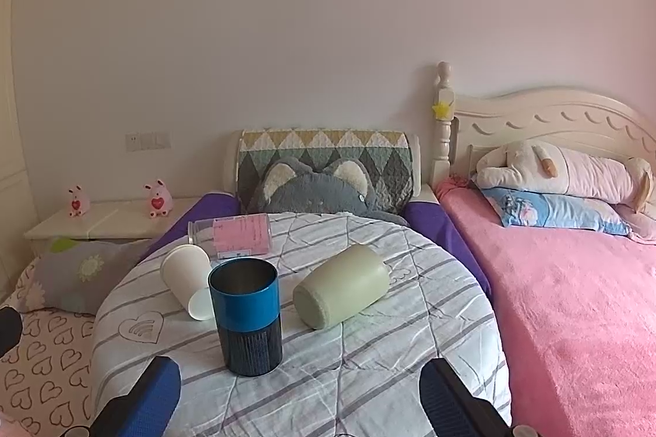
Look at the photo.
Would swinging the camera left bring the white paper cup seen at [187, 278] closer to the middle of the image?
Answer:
yes
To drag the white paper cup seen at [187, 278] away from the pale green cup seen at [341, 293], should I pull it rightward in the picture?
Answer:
no
